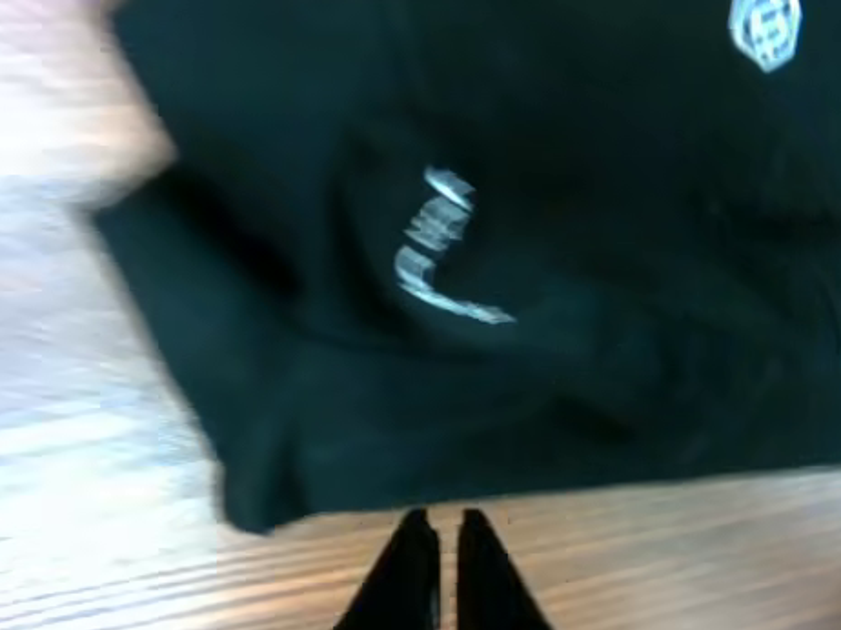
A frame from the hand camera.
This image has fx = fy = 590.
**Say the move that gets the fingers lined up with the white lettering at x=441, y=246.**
2 mm left, 21 mm up.

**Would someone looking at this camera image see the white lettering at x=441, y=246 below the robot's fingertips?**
No.

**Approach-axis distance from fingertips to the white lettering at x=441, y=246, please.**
About 85 mm.

